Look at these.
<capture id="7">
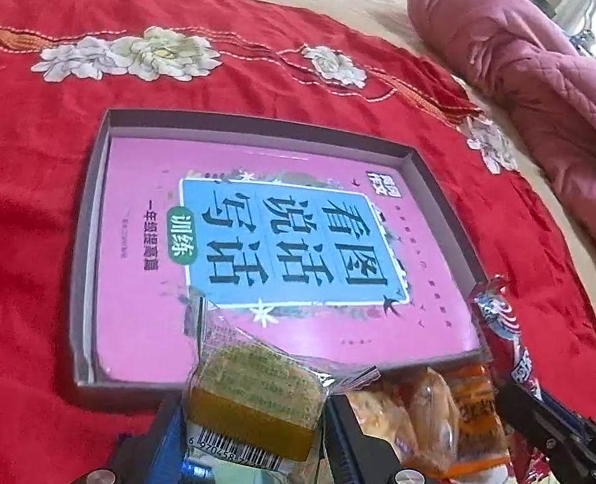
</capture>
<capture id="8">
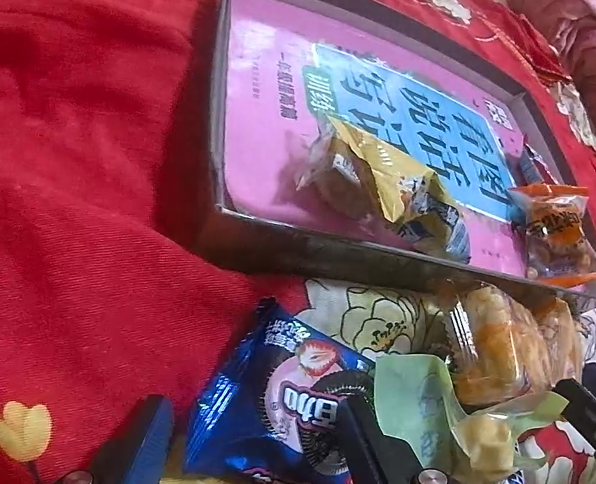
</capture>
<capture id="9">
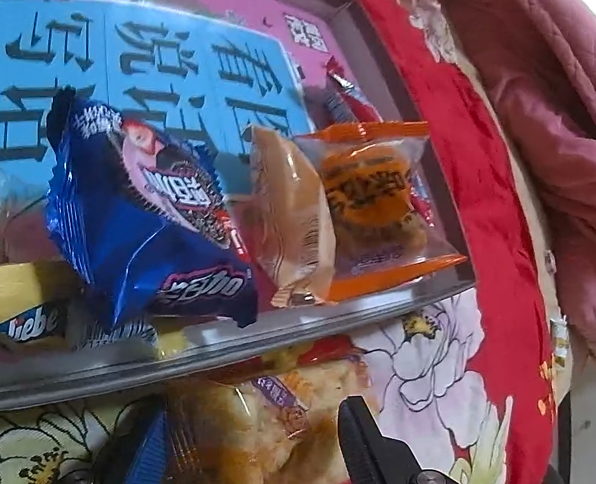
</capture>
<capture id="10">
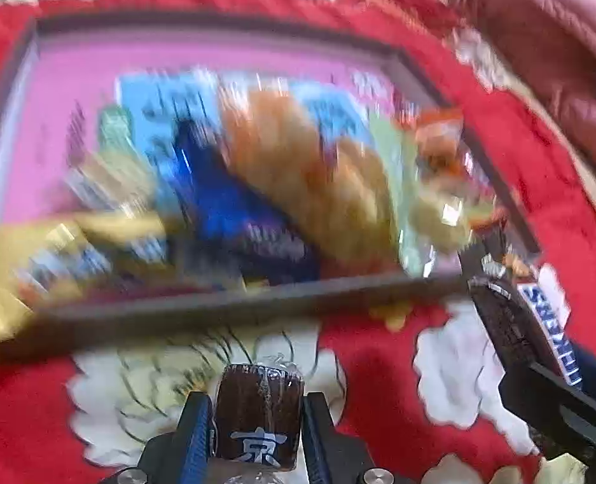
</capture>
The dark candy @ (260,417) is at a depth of 99mm.
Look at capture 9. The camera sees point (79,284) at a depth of 77mm.
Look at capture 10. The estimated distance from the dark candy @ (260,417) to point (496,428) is 144mm.
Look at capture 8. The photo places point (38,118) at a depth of 141mm.
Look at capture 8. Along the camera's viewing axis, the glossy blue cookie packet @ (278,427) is 101mm out.
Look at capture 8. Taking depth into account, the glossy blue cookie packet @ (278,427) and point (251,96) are 156mm apart.
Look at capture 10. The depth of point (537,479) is 156mm.
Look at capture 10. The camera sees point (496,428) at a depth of 170mm.
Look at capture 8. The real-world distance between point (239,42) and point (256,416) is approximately 201mm.
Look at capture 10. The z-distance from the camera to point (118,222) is 117mm.
